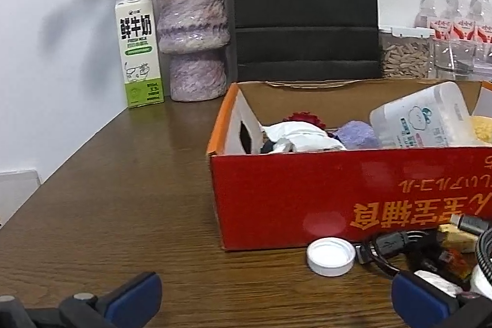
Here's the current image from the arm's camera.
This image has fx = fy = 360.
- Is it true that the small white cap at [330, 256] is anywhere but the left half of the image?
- yes
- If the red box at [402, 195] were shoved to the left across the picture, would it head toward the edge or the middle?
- the middle
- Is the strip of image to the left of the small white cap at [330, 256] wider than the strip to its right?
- yes
